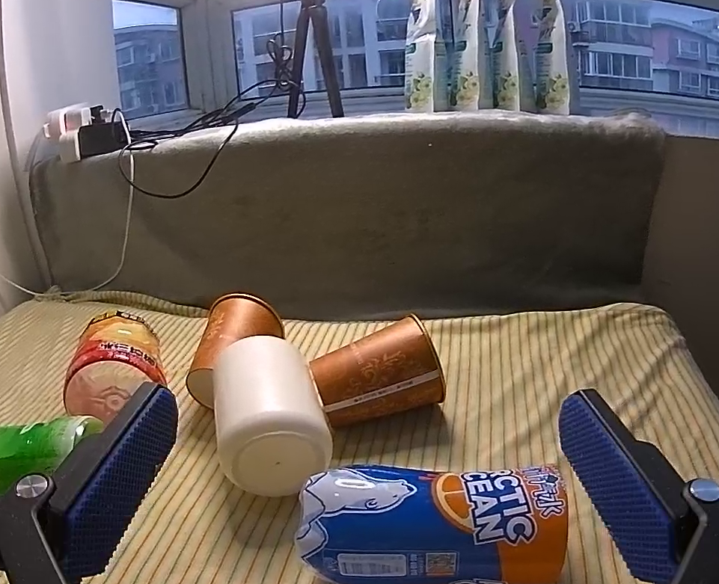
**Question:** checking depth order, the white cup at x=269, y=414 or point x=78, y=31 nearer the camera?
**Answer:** the white cup at x=269, y=414

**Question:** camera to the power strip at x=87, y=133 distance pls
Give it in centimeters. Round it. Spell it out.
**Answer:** fifty-two centimetres

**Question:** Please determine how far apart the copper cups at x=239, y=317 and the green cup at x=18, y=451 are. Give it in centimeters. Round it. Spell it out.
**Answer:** twenty-one centimetres

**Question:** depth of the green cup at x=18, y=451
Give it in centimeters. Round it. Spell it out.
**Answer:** twenty-two centimetres

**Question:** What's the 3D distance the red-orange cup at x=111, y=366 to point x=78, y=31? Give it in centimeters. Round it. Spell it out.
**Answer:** seventy-one centimetres

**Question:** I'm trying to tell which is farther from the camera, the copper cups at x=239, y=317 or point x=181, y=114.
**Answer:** point x=181, y=114

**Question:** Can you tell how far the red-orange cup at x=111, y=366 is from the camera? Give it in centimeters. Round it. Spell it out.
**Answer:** twenty-nine centimetres

